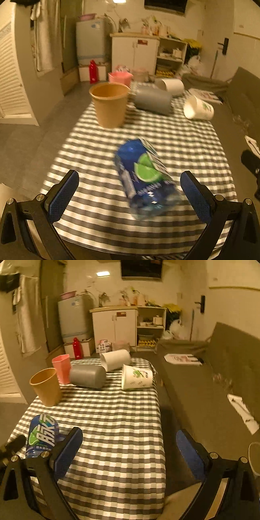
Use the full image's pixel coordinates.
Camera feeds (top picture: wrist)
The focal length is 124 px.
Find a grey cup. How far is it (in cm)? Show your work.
Pixel: (153, 100)
Endpoints: (135, 95), (171, 104)
Span in the image = sqrt((171 - 135)^2 + (104 - 95)^2) = 37 px
Real span ≈ 9.9 cm
Depth = focal length * real span / span in the image = 124 * 9.9 / 37 = 33.2 cm
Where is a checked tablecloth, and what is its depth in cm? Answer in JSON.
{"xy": [184, 143], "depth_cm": 27.2}
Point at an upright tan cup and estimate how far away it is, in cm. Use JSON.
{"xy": [110, 105], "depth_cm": 24.4}
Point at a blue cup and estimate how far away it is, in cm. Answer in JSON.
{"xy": [144, 175], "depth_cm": 13.7}
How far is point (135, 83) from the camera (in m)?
0.510
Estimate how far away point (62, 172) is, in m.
0.204
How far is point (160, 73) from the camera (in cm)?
186.6
